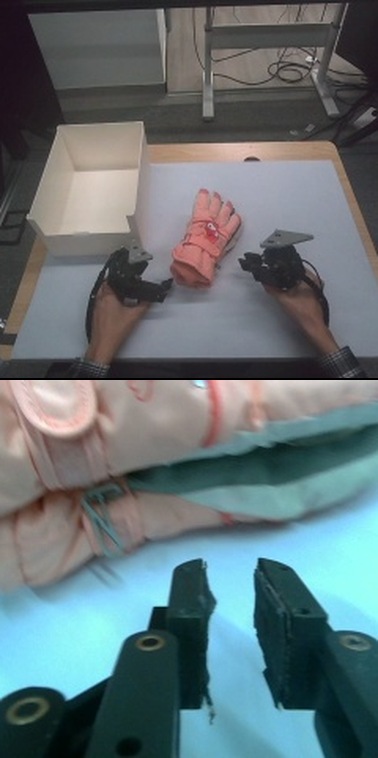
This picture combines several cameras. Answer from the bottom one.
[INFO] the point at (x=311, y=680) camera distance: 7.4cm
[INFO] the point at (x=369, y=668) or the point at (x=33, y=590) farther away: the point at (x=33, y=590)
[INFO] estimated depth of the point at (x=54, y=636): 14.9cm
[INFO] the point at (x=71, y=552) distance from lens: 15.3cm
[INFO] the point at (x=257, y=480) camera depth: 15.0cm
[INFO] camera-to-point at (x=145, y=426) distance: 12.2cm
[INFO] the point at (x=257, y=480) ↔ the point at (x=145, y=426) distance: 5.5cm
